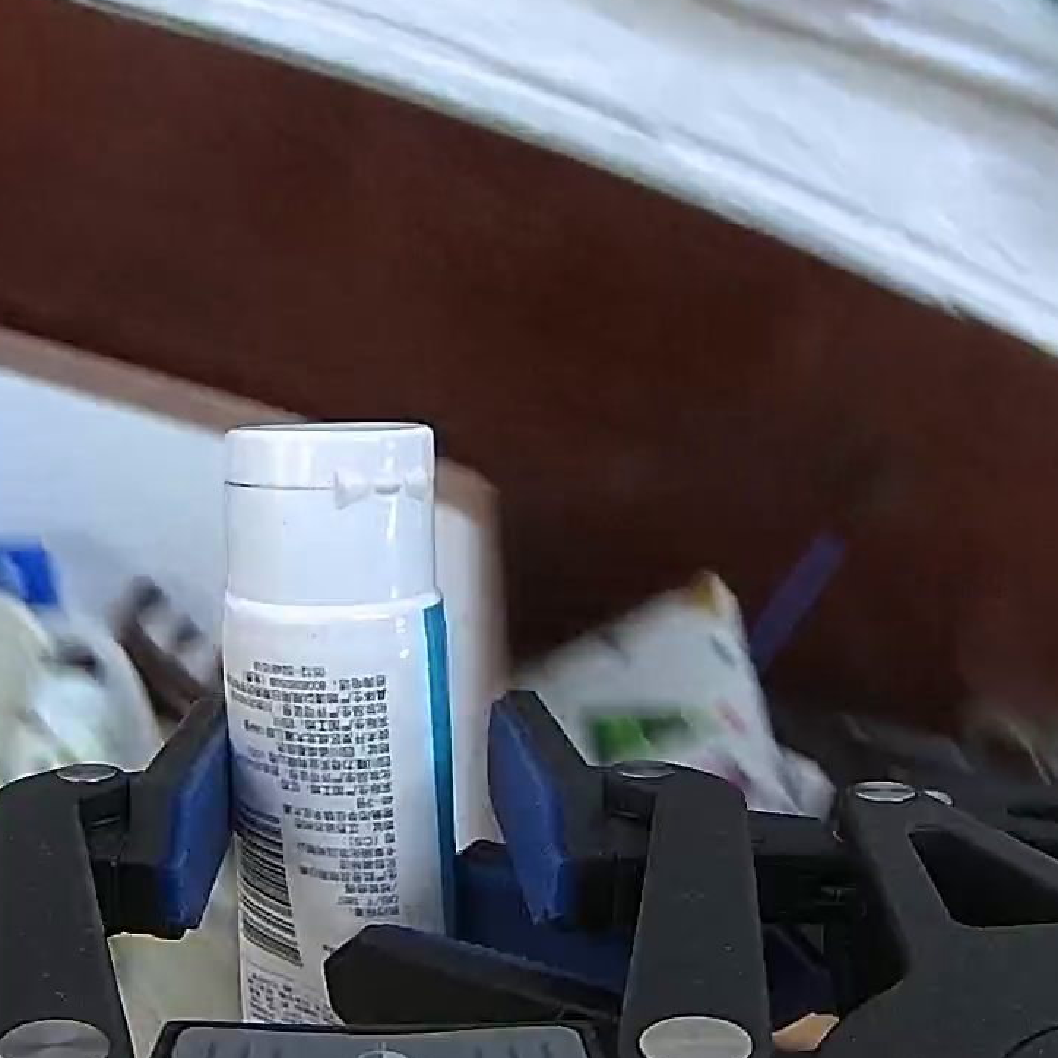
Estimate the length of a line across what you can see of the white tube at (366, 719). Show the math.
True span ≈ 2.8 cm
Opposite edges: (228, 728), (451, 715)
Span in pixels = √((451 - 228)² + (728 - 715)²) = 223 px
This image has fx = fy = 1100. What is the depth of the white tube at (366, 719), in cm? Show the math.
Depth = focal length · true span / span in pixels = 1100 · 2.8 / 223 = 13.8 cm
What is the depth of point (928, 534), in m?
0.426
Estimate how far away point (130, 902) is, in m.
0.095
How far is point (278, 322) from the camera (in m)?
0.397
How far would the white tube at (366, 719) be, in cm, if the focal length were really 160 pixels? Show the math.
Depth = focal length · true span / span in pixels = 160 · 2.8 / 223 = 2.0 cm
